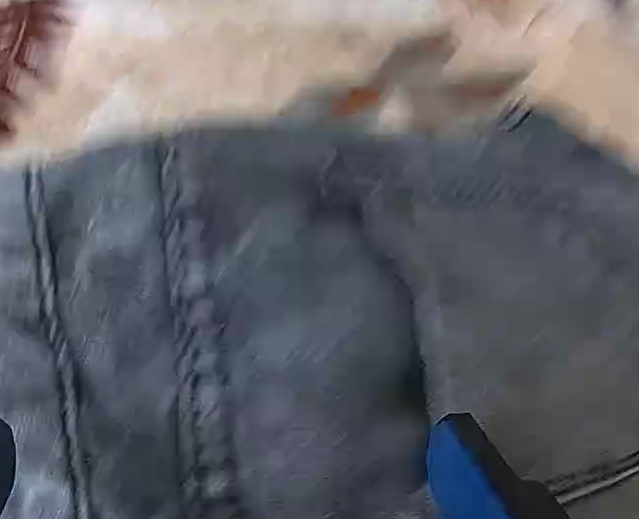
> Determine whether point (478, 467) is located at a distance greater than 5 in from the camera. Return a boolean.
false
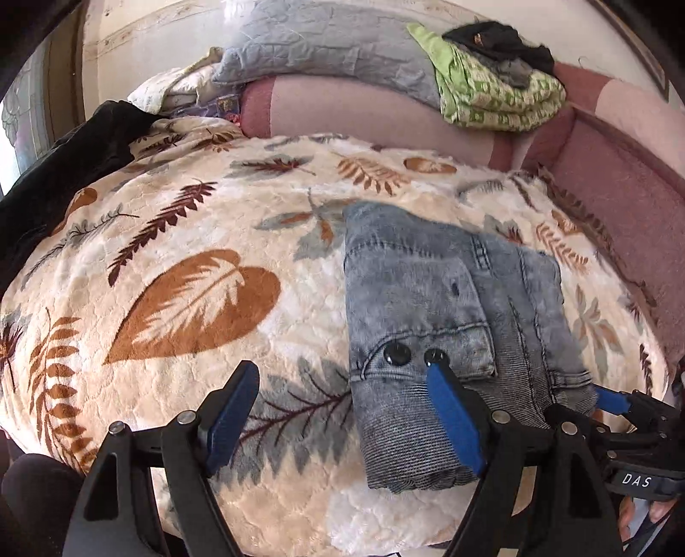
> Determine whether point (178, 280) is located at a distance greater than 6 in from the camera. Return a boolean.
true
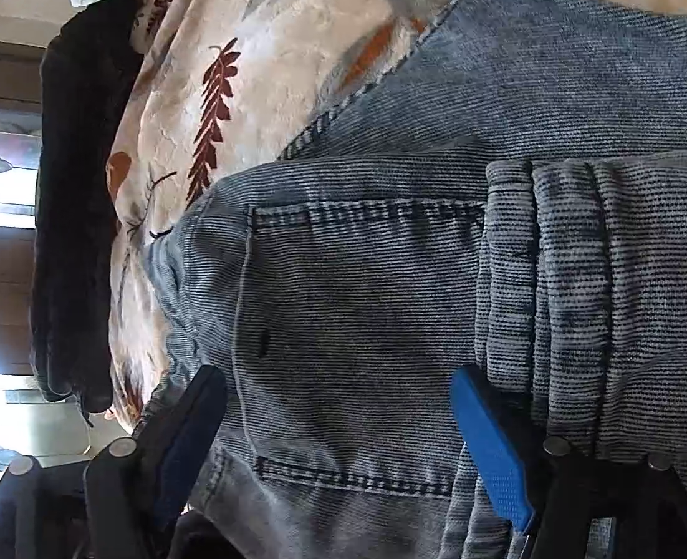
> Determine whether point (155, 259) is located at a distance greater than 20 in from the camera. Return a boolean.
false
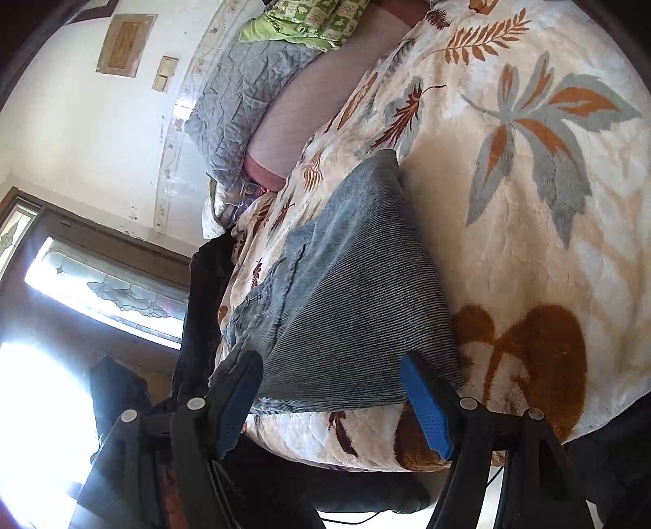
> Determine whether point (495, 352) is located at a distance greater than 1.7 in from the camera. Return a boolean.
true
